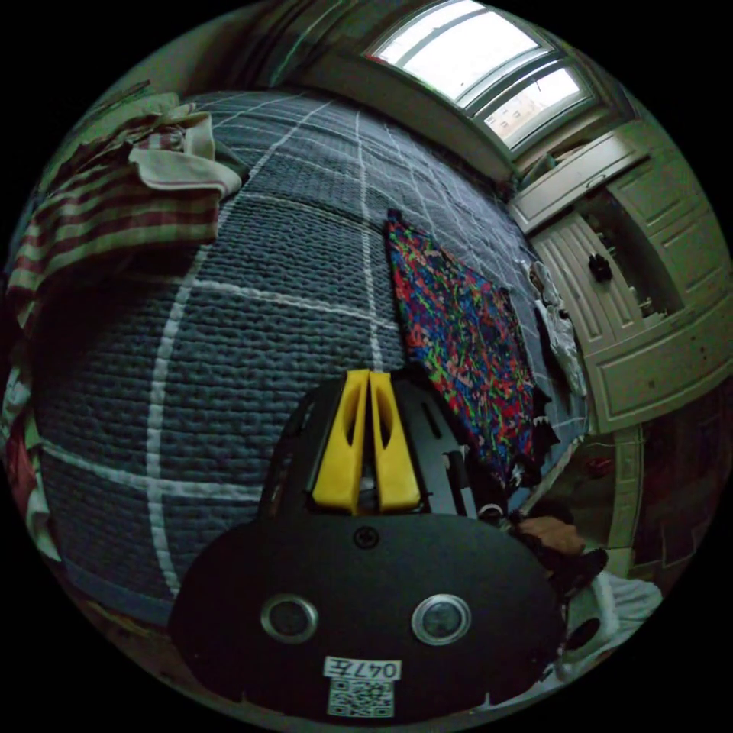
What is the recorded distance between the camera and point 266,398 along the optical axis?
18.2 cm

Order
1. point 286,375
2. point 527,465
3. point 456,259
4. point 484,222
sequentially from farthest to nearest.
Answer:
point 484,222
point 456,259
point 527,465
point 286,375

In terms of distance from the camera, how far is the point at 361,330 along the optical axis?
26.0 centimetres

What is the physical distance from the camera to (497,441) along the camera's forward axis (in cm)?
35.3

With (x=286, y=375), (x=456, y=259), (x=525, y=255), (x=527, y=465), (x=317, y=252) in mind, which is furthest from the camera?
(x=525, y=255)

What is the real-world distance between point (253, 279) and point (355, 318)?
131 millimetres

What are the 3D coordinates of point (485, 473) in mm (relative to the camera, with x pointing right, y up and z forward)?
(192, -166, 303)

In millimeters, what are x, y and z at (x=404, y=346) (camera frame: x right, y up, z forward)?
(49, 38, 300)

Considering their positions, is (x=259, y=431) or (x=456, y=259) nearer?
(x=259, y=431)

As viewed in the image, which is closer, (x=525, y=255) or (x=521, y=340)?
(x=521, y=340)

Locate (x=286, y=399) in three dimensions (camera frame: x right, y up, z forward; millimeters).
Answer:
(-77, -25, 191)

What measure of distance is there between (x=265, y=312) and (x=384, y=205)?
39.9 centimetres

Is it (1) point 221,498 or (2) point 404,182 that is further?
(2) point 404,182

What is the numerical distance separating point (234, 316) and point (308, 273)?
107 millimetres

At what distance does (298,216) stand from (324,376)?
0.837 ft

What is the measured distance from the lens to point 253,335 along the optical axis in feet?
0.633

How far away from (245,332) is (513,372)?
0.567m

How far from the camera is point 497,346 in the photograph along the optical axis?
468mm

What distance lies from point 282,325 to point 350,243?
0.187 meters

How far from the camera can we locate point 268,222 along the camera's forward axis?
0.241 meters

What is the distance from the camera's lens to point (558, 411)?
709mm

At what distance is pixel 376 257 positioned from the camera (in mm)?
325

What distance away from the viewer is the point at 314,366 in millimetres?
216
